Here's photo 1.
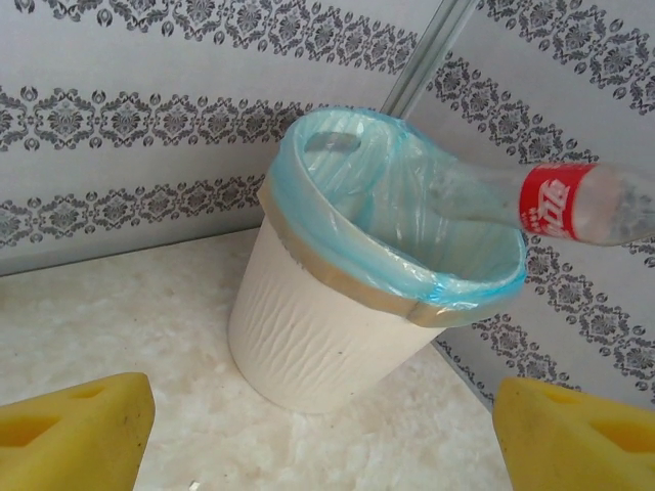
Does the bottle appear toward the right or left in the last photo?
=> right
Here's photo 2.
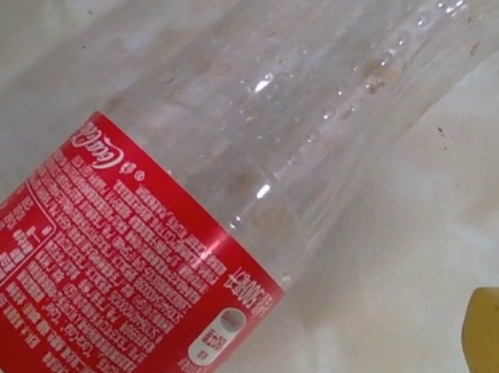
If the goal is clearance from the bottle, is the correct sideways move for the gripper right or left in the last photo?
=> right
